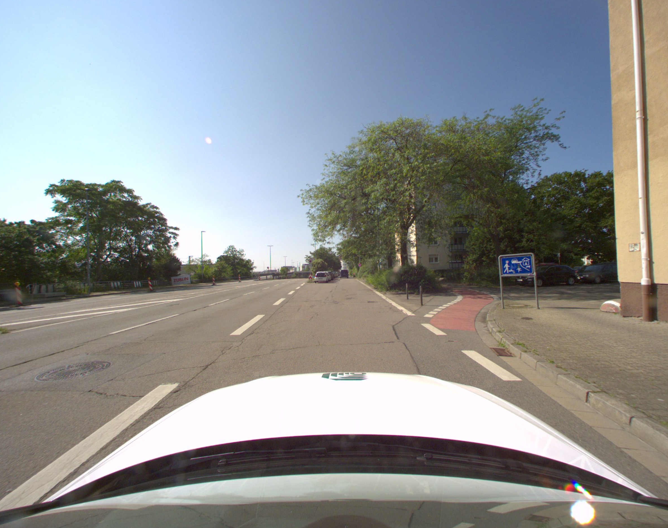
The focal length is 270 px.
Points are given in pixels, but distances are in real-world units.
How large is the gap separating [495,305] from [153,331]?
10845 mm

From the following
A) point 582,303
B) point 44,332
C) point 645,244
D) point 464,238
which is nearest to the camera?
point 645,244

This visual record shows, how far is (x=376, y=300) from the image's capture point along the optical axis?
13303mm

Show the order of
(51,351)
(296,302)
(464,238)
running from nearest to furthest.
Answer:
(51,351) → (296,302) → (464,238)

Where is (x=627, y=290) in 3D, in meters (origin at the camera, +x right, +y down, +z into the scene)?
(7.26, 0.64, 6.53)

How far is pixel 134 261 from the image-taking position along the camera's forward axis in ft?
126

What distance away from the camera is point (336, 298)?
1461 cm

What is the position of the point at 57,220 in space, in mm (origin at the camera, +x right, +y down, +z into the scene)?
(-31487, -4905, 31926)

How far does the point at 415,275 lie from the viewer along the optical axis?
18062mm

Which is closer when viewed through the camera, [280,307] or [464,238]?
[280,307]

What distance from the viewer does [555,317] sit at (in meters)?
7.08

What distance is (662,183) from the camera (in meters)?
5.76

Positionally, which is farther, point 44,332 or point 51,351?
point 44,332

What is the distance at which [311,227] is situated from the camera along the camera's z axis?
22.2 metres

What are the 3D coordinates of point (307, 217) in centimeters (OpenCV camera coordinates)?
(-209, -368, 2191)

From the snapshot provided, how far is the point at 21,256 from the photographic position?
23.4 meters

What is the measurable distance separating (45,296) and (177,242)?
2275 centimetres

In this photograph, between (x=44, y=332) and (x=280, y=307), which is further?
(x=280, y=307)

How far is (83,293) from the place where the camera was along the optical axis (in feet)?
87.6

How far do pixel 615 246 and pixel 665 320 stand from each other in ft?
6.29

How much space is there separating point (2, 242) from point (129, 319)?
2224 centimetres

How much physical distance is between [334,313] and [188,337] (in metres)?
4.65

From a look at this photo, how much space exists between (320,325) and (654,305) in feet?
25.6
